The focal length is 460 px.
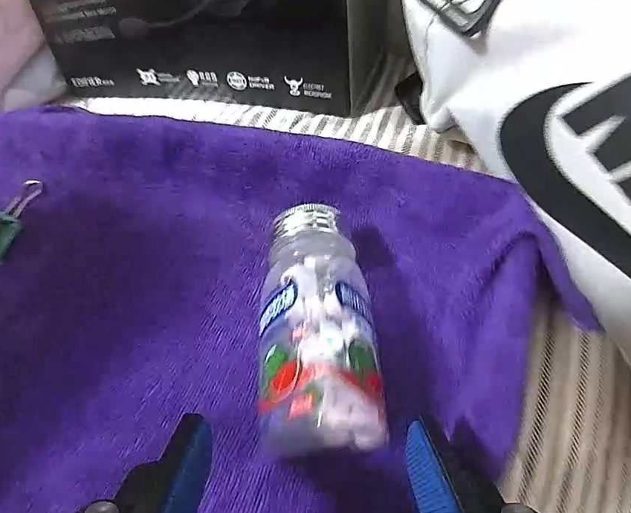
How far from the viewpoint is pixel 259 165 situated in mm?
186

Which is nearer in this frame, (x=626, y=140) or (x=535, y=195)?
(x=626, y=140)

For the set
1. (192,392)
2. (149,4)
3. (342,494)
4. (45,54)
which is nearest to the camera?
(342,494)

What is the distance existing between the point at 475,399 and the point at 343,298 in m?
0.049

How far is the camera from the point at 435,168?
0.163 metres

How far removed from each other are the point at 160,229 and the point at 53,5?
178 millimetres

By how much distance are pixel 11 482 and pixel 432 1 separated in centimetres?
25.2

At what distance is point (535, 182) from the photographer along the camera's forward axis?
141 mm

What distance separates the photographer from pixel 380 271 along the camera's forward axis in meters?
0.174

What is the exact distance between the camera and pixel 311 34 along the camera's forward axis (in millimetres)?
207

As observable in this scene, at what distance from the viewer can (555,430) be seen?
0.140 meters

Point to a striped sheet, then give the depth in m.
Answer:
(598, 436), 0.136 m

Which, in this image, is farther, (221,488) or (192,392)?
(192,392)

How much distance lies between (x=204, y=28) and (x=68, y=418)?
0.199 metres

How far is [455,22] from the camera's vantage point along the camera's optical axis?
0.152 meters

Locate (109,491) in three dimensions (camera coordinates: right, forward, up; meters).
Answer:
(-0.073, 0.134, -0.081)

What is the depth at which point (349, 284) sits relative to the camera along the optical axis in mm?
140

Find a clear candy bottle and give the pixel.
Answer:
(319, 338)

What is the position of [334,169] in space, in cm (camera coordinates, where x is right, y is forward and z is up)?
(0.7, 17.6, 3.4)
